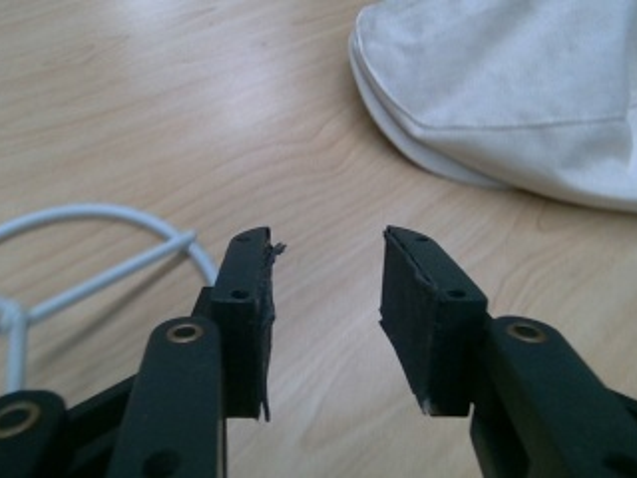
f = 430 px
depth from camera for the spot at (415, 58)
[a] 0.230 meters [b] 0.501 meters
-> a
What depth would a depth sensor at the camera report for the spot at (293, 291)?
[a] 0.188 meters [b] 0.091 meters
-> a
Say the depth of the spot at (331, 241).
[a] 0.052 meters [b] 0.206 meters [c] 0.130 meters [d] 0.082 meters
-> b
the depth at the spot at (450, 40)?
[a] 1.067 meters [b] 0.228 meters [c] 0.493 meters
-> b
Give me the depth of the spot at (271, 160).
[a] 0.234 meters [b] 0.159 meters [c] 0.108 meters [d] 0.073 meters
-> a
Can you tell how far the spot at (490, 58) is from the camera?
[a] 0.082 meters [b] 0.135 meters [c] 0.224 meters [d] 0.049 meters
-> c
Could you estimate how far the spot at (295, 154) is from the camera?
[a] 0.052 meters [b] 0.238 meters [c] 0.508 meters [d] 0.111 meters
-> b
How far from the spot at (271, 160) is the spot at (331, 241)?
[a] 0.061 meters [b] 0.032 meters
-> a
